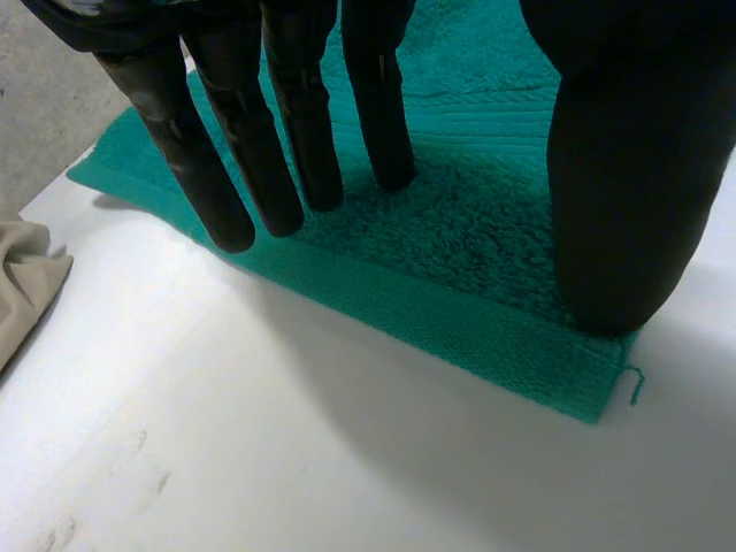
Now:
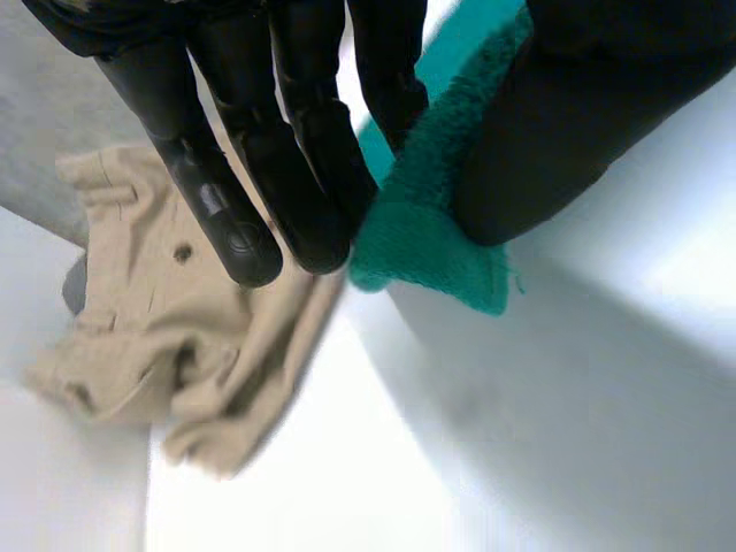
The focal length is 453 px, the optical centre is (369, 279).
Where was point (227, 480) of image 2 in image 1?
out of view
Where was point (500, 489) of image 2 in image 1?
out of view
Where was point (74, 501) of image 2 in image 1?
out of view
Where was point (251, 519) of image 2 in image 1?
out of view
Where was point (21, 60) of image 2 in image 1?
out of view
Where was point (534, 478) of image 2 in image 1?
out of view
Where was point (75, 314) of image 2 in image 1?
out of view
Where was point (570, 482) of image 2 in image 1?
out of view
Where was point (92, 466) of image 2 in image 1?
out of view
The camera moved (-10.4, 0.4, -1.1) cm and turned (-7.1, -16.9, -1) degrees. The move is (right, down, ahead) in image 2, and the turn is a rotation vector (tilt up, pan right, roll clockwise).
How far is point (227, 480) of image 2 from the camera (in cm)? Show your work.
Same point in image 1: out of view, so can't triangulate
Depth by eye ≈ 28.8 cm
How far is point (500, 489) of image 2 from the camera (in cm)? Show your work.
Same point in image 1: out of view, so can't triangulate
Depth by eye ≈ 17.2 cm
